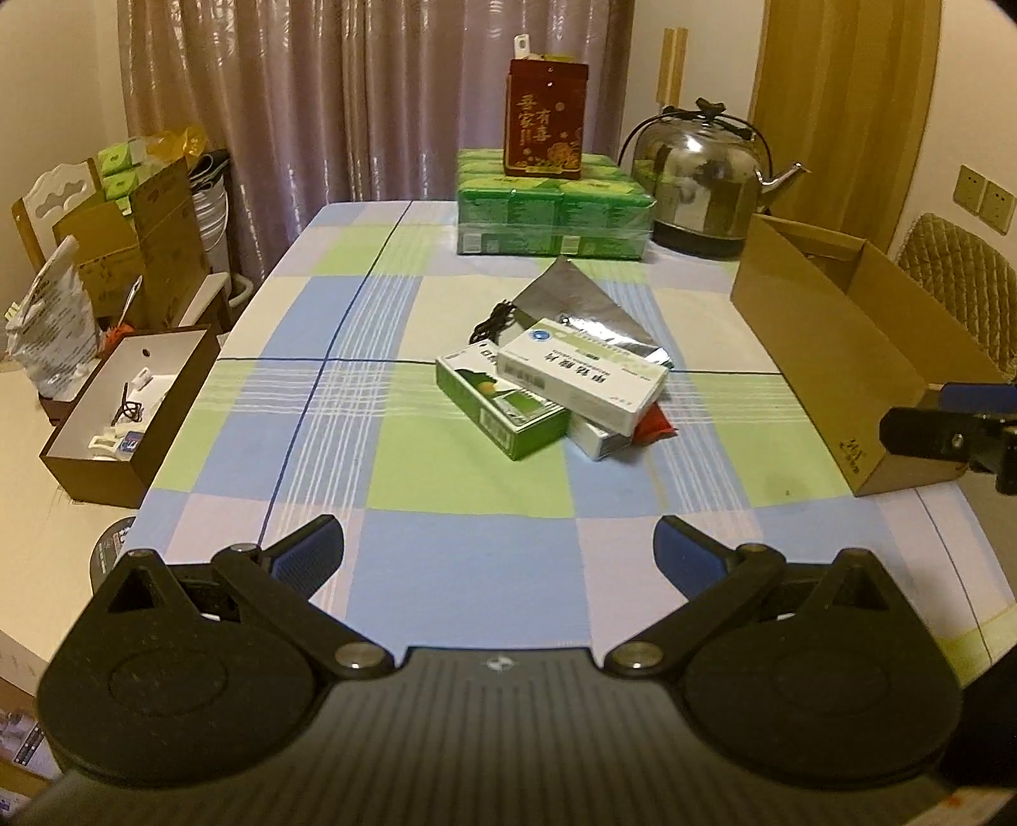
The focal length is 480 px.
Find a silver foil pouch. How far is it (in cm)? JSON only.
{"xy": [582, 305], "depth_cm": 42.9}
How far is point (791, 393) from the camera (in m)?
0.435
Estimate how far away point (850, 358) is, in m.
0.338
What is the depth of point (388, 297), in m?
0.522
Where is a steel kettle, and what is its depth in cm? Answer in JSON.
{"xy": [706, 175], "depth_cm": 60.5}
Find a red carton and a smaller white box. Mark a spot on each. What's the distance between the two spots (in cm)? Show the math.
Red carton: pixel (545, 118), depth ≈ 53.1 cm
Smaller white box: pixel (595, 439), depth ≈ 34.9 cm
Difference in the image plane ≈ 39.5 cm
Depth difference = 53.1 - 34.9 = 18.2 cm
Straight-line distance = sqrt(difference in the image plane^2 + depth difference^2) = sqrt(39.5^2 + 18.2^2) = 43.5 cm
